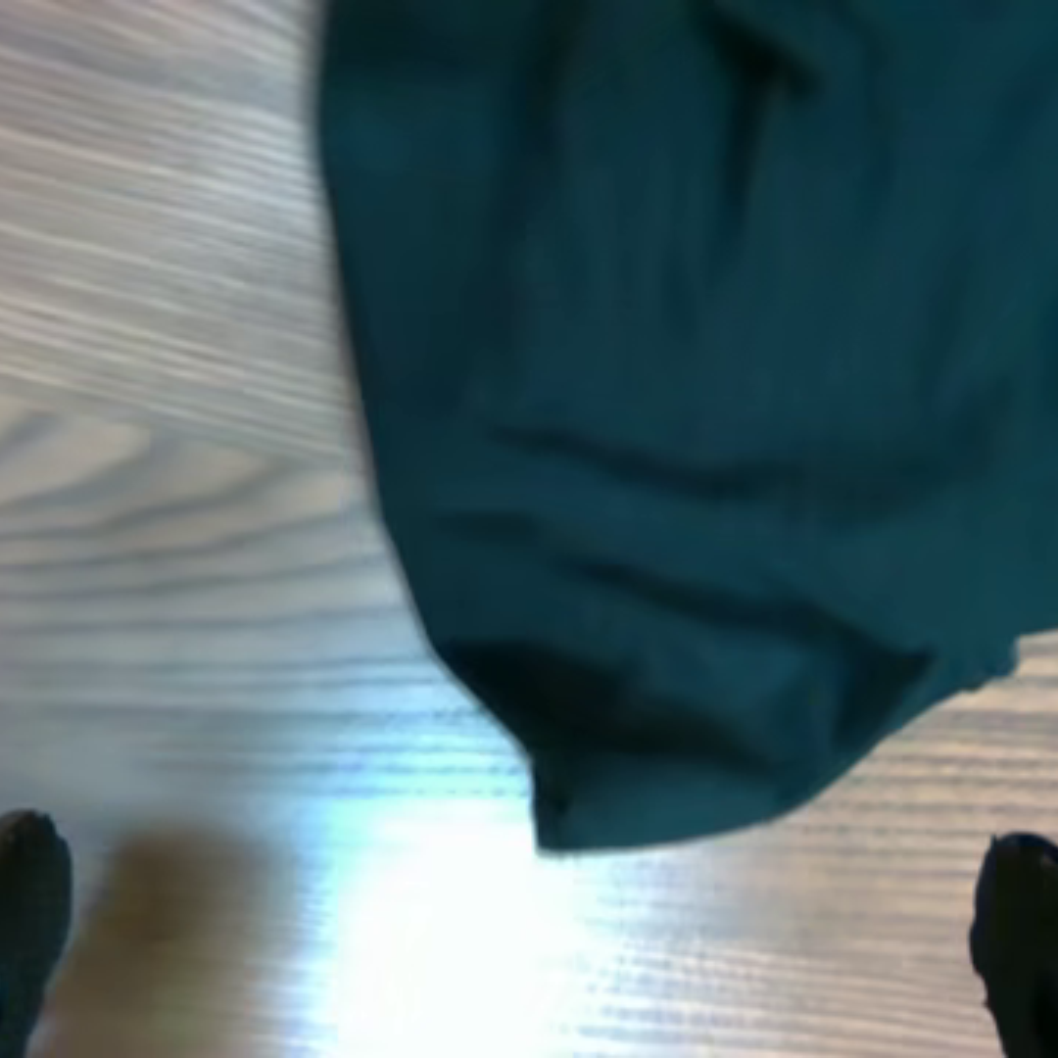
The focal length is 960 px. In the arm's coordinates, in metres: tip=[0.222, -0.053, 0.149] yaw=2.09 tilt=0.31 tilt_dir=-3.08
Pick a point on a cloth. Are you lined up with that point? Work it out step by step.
Cloth: pixel (909, 312)
Spot straight below the gripper: (443, 557)
Error right in the image ~ 0.125 m
Error up in the image ~ 0.063 m
Image right, in the arm's axes = (cos(yaw), sin(yaw)) = (cos(2.09), sin(2.09)) = (-0.496, 0.868)
Image up, in the arm's axes = (-sin(yaw), cos(yaw)) = (-0.868, -0.496)
Move = error right * image right + error up * image up = 0.125 * (-0.496, 0.868) + 0.063 * (-0.868, -0.496) = (-0.117, 0.077) m
New position = tip + move = (0.222, -0.053) + (-0.117, 0.077) = (0.105, 0.024) m
Length of the move = sqrt((-0.117)**2 + 0.077**2) = 0.140 m
Lined up (within 0.02 m)? 0.140 >= 0.02, so no
